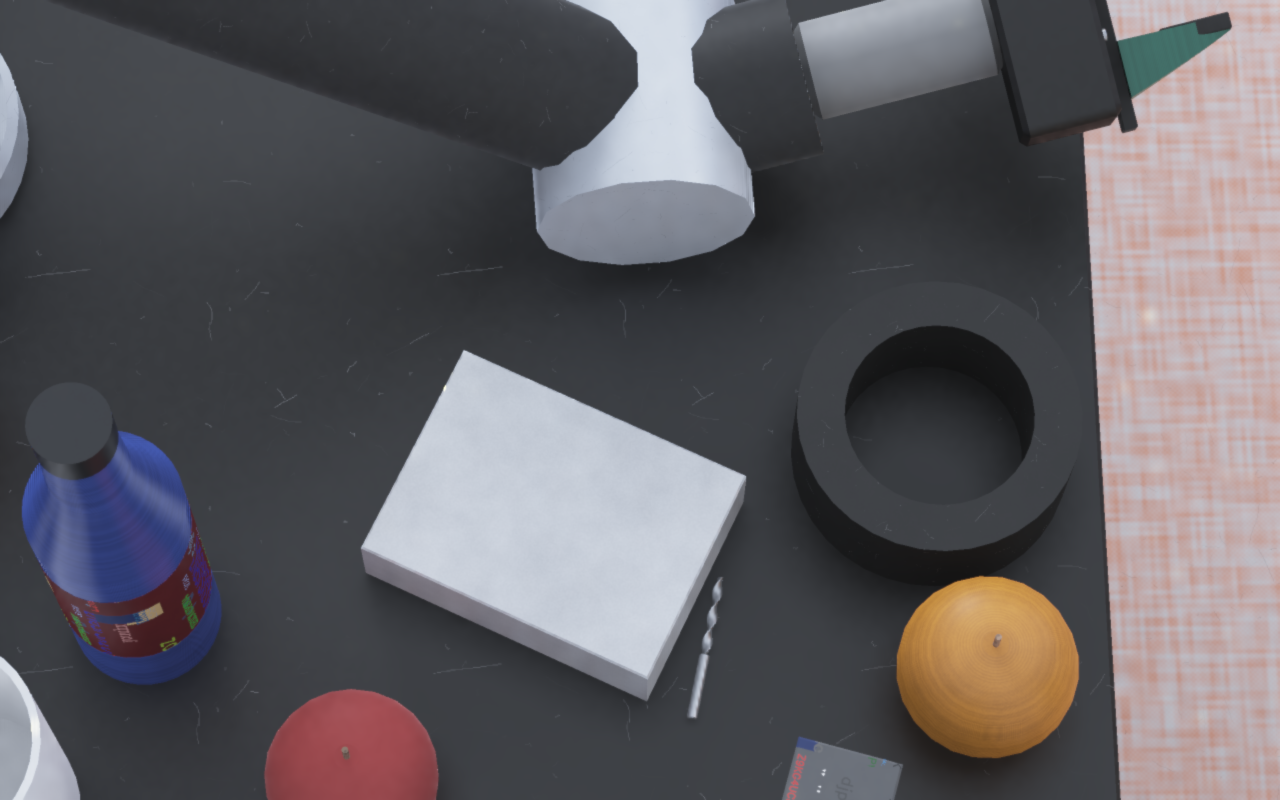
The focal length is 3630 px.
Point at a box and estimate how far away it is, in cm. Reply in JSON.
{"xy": [554, 524], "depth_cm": 144.6}
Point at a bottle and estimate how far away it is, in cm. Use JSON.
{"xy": [117, 540], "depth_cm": 131.0}
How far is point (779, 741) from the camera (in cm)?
145.3
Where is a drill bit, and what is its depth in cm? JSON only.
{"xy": [704, 656], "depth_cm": 146.0}
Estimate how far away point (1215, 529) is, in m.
2.248
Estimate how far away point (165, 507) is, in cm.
132.4
